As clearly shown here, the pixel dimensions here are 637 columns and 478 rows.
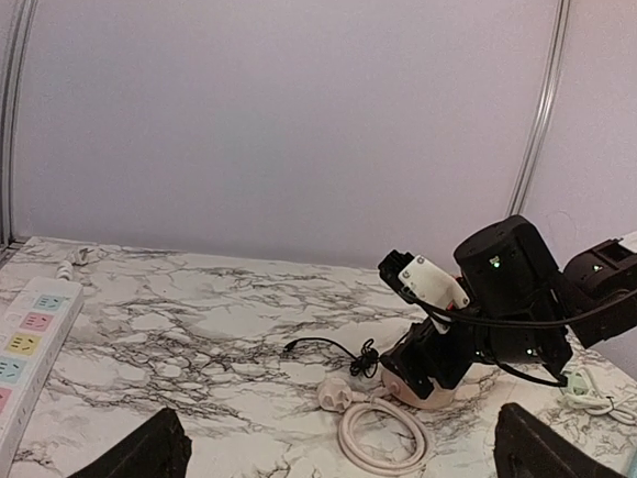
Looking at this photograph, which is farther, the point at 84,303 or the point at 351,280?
the point at 351,280

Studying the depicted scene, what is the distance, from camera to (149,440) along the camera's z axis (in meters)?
0.08

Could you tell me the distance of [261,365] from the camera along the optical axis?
0.42 metres

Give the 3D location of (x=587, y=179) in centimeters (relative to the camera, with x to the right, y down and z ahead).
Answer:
(65.7, -14.7, 73.8)

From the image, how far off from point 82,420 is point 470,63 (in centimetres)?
94.1

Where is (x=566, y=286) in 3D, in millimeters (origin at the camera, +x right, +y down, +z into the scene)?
(197, 38, 249)

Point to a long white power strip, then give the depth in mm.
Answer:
(23, 364), 263 mm

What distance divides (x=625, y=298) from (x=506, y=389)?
0.31 meters

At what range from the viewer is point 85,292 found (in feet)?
1.49

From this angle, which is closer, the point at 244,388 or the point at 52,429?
the point at 52,429

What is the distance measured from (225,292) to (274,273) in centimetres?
13.2

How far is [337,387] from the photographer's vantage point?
412 mm

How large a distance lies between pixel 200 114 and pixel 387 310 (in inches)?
18.97

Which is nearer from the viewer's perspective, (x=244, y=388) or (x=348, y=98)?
(x=244, y=388)

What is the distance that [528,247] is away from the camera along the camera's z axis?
0.820 feet

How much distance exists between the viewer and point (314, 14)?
0.61 meters

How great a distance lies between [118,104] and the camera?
56.3cm

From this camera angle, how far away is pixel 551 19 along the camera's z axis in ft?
2.53
